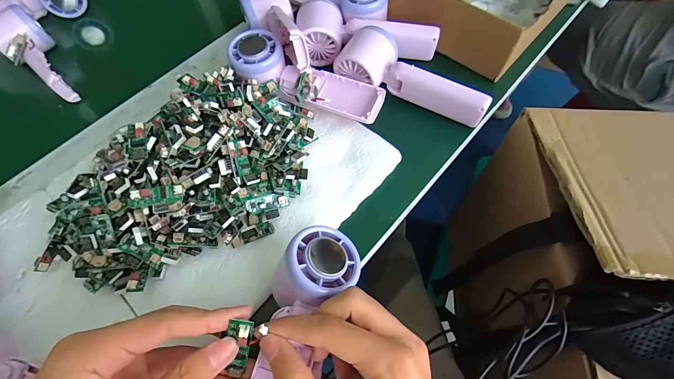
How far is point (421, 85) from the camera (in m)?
0.32
